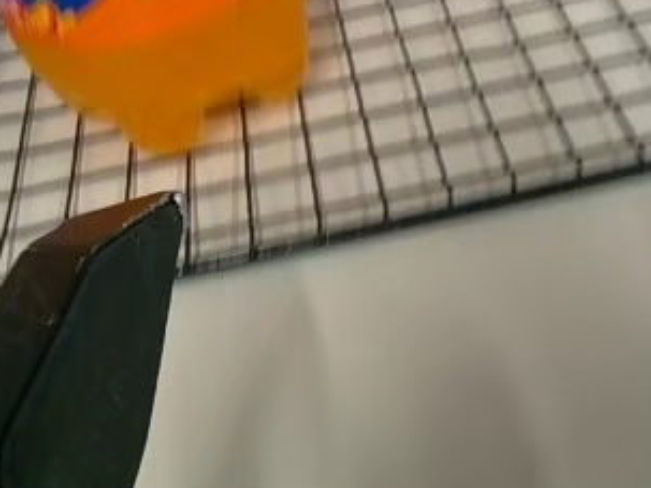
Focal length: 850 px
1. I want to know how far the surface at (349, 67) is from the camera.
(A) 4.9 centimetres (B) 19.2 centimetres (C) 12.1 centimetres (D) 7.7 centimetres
(B)
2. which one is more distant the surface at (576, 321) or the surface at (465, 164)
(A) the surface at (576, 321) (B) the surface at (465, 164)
(B)
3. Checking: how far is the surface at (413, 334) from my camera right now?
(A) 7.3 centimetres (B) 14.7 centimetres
(B)
